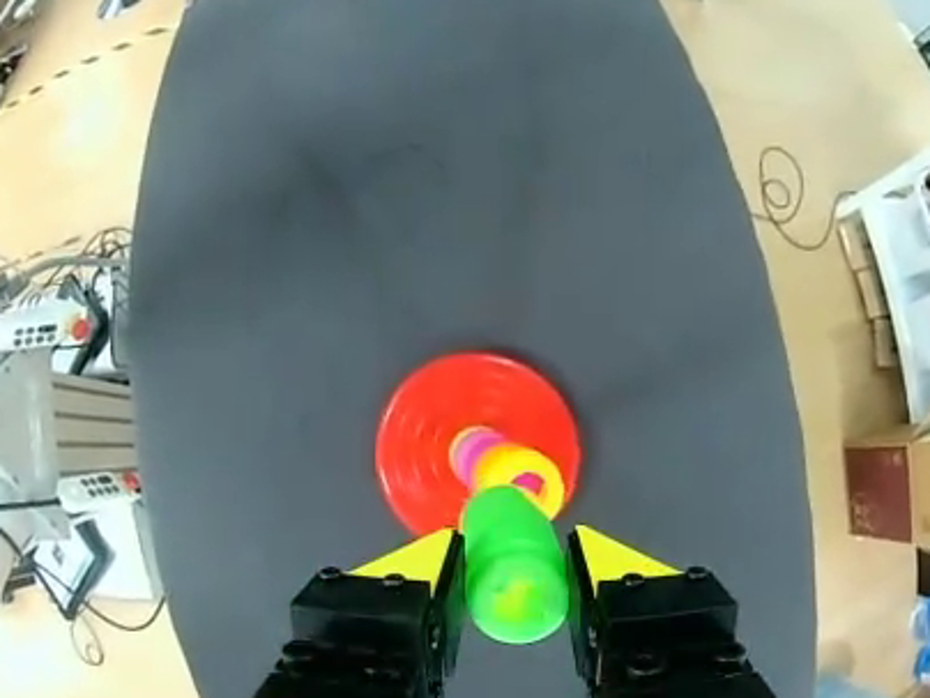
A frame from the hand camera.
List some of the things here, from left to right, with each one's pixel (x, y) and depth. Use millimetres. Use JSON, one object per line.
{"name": "red plate", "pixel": [450, 395], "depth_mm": 397}
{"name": "cardboard box", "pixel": [852, 236], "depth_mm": 1458}
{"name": "cardboard box", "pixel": [871, 289], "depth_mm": 1438}
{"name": "cardboard box", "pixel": [885, 346], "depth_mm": 1407}

